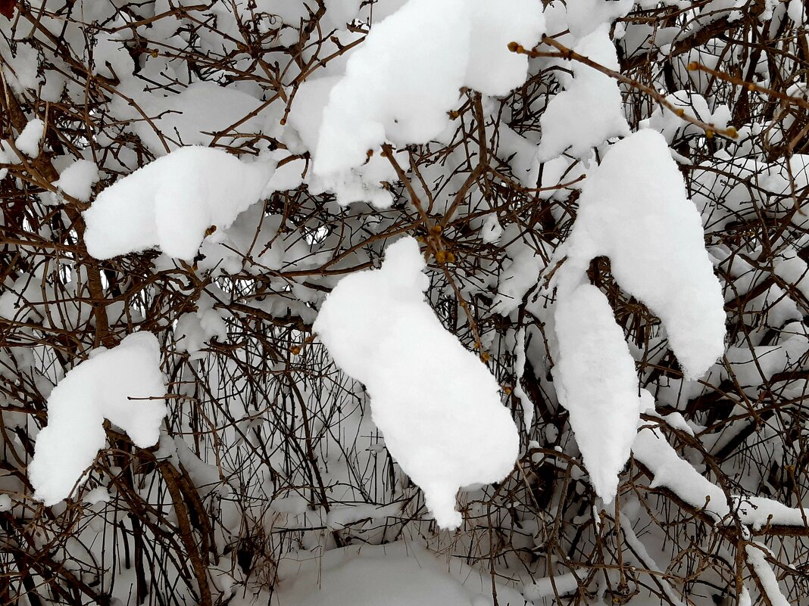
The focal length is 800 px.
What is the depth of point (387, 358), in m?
0.665
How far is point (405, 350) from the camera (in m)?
0.656
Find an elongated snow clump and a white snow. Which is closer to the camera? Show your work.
Elongated snow clump: at (647, 272), depth ≈ 73.8 cm
White snow: at (420, 380), depth ≈ 64.2 cm
Compare the depths: 64.2 < 73.8
Answer: white snow
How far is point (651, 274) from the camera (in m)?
0.735
